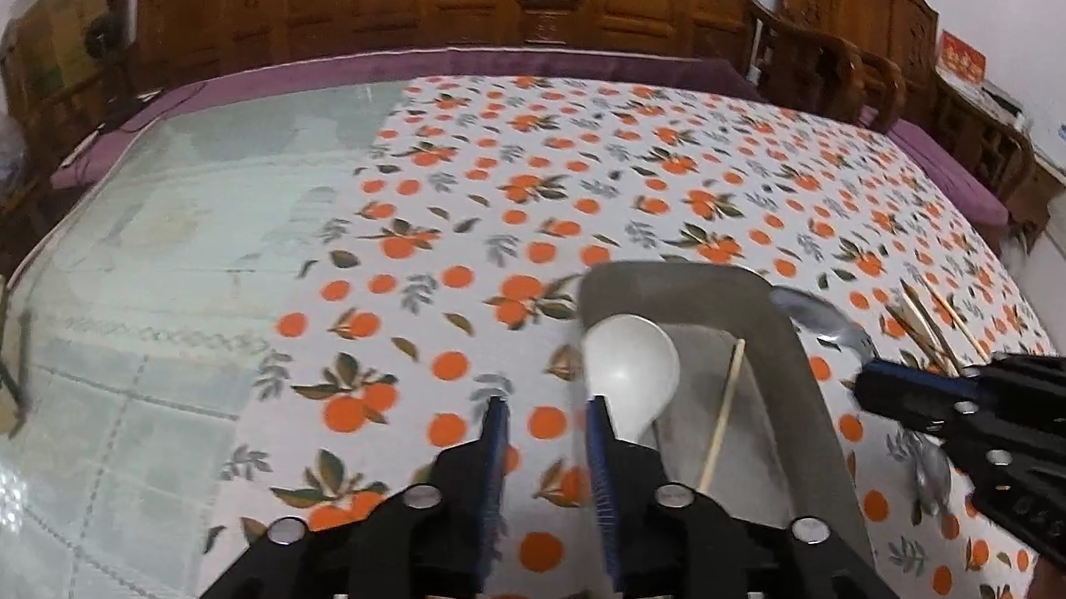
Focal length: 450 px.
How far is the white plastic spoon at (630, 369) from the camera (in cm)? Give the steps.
Actual size ≈ 6.0 cm
Edge pixels: (597, 324), (661, 412)
Size in the image = sqrt((661 - 597)^2 + (412 - 324)^2) = 109 px
Depth = focal length * actual size / size in the image = 450 * 6.0 / 109 = 24.8 cm
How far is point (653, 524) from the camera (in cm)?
7.3
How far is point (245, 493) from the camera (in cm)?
18.8
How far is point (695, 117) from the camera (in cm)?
54.2
